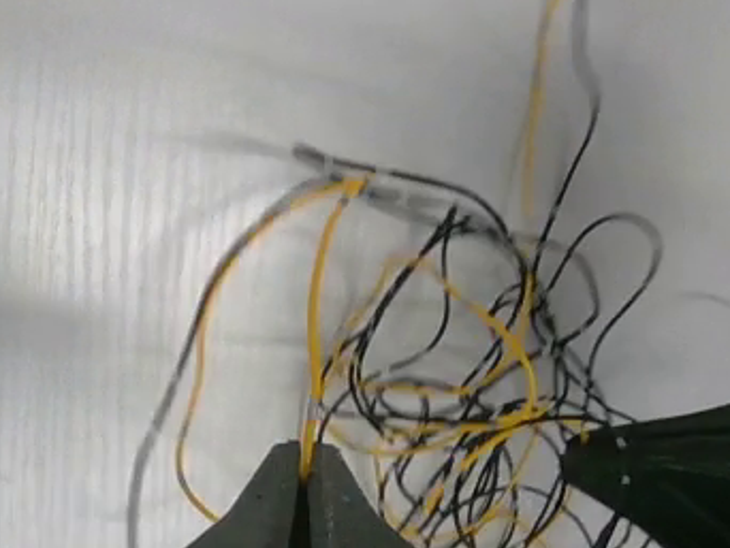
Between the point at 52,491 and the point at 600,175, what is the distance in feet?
0.656

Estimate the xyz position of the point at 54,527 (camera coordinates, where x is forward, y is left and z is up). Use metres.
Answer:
(0.213, 0.085, -0.068)

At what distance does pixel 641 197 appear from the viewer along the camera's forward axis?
30.1cm

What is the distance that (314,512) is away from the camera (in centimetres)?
10.4

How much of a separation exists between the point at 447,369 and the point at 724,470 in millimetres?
86

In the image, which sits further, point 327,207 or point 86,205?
point 327,207

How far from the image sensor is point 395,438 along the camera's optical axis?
264 mm

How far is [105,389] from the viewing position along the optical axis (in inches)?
8.46

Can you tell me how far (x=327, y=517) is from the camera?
10.1 centimetres

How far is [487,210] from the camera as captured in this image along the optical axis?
0.269 metres

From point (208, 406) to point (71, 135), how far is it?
8.1cm

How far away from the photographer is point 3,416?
20.3 cm

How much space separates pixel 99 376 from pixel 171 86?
0.077 meters

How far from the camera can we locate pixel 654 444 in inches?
9.71

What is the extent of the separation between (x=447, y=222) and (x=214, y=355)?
8.3cm

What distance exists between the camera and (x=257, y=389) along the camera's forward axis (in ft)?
0.778

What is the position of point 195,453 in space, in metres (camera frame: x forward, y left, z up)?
(0.231, 0.050, -0.051)

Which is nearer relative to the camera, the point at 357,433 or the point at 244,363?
the point at 244,363

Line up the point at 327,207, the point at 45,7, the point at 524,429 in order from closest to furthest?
the point at 45,7, the point at 327,207, the point at 524,429

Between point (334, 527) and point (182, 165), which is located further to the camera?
point (182, 165)

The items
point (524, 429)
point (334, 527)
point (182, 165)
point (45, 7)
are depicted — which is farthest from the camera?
point (524, 429)

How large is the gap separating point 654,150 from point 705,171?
2.8cm

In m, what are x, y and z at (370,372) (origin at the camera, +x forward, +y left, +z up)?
(0.256, 0.001, -0.030)
